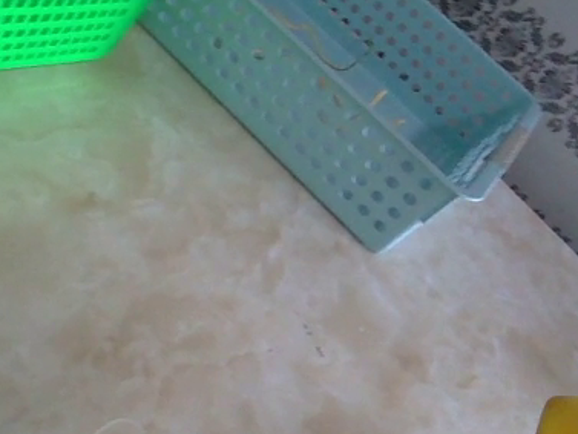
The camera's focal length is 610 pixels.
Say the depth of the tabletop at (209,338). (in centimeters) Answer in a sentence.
From where the picture was taken, the tabletop at (209,338) is about 31 cm away.
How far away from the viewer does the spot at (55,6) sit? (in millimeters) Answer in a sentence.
The spot at (55,6) appears at a camera distance of 298 mm.
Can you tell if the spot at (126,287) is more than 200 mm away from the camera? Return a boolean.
true
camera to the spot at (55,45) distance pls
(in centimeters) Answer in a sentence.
The distance between the lens and the spot at (55,45) is 33 cm.
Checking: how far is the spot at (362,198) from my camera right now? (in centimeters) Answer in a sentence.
From where the picture was taken, the spot at (362,198) is about 40 cm away.
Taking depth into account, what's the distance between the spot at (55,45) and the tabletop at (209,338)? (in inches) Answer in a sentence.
Measured in 3D, the distance from the spot at (55,45) to the tabletop at (209,338) is 7 in.
